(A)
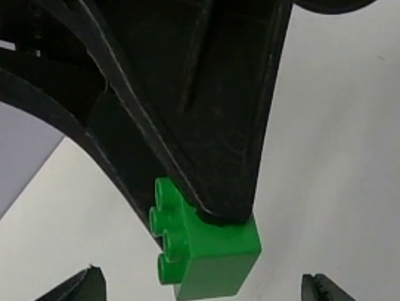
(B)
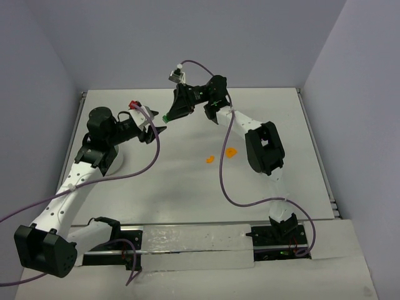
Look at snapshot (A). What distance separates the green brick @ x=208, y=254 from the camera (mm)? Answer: 147
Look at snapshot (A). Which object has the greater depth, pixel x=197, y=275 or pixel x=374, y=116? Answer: pixel x=374, y=116
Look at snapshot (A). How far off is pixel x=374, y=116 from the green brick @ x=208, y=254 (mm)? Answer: 429
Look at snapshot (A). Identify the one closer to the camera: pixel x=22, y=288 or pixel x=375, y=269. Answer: pixel x=375, y=269
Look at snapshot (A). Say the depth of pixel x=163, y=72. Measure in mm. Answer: 168
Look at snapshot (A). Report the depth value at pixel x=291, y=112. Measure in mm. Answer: 577
